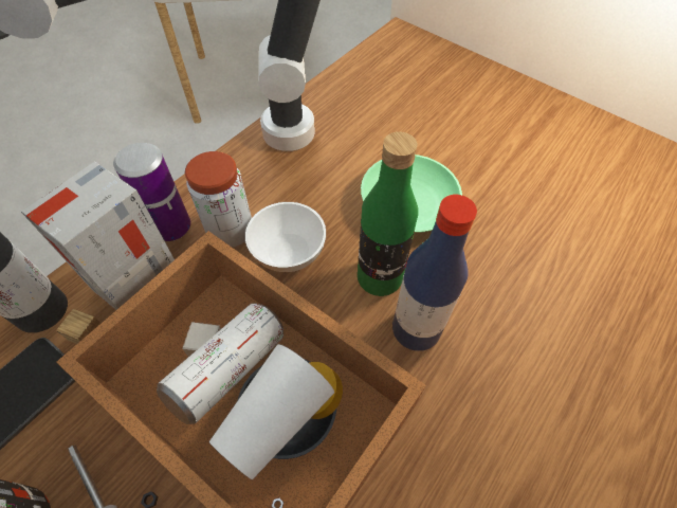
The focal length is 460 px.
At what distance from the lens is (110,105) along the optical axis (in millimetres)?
1731

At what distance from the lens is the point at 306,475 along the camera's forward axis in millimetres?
472

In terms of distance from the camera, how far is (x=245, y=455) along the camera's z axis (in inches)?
15.32

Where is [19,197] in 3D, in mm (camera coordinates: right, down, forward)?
(-996, -177, 1492)

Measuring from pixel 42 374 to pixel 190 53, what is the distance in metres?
1.70

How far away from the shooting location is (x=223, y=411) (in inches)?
19.96

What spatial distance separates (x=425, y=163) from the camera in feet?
2.23

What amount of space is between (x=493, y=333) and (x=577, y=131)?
41.3 cm

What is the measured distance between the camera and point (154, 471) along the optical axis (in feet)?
1.57

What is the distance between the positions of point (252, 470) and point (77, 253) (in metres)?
0.26

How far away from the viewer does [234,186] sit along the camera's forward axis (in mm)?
546

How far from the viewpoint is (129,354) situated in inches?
20.90

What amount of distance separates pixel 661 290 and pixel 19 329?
800 mm

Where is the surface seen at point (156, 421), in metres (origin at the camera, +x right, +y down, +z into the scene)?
(-0.193, 0.178, 0.501)

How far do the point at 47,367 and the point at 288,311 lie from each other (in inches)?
10.79

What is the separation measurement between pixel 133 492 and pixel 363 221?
1.162 ft

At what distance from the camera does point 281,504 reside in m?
0.45

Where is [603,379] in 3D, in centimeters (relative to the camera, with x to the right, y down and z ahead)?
(30.8, 14.5, 52.8)

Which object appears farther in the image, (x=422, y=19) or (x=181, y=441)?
(x=422, y=19)
